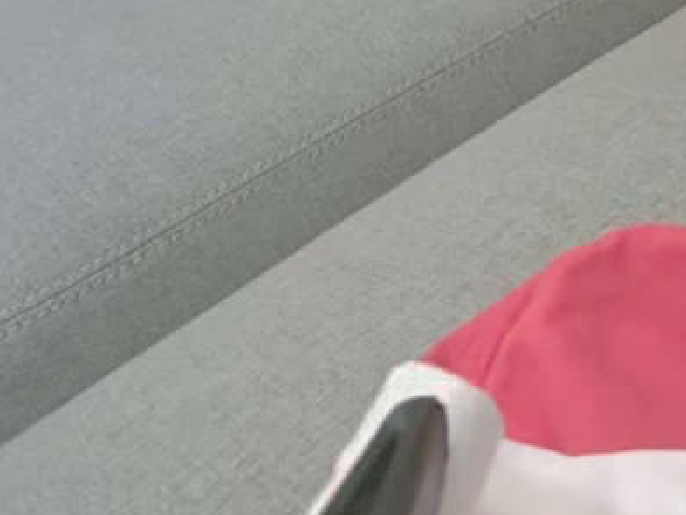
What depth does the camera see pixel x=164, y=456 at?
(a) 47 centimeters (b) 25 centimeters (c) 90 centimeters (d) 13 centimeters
(b)
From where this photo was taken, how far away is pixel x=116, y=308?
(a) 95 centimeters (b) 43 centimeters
(b)
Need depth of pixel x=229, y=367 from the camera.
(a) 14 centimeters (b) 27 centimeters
(b)
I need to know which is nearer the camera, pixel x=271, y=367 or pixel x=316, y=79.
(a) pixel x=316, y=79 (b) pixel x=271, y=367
(b)
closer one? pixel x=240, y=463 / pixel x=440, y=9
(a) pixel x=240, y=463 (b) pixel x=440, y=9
(a)
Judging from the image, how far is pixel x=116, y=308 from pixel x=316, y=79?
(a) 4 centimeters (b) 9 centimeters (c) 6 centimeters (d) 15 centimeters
(d)
